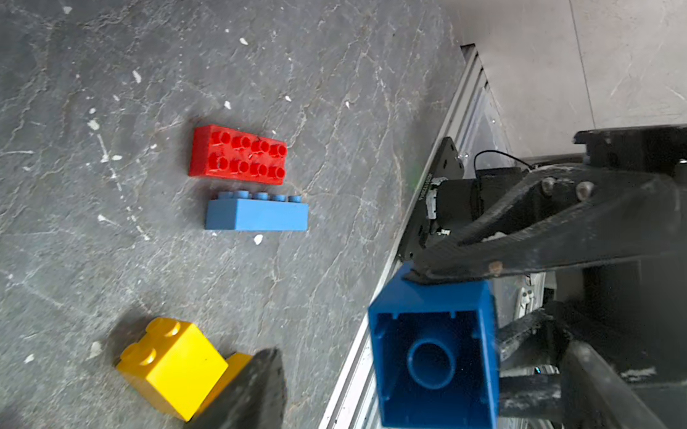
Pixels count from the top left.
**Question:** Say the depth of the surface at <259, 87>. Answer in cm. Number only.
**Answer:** 34.0

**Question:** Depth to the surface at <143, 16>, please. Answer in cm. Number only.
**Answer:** 27.3

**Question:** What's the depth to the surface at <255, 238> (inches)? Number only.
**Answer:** 13.5

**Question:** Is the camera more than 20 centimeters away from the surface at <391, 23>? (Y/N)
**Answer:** Y

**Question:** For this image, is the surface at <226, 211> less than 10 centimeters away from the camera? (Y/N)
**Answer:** N

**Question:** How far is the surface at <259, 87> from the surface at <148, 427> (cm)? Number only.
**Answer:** 21.9

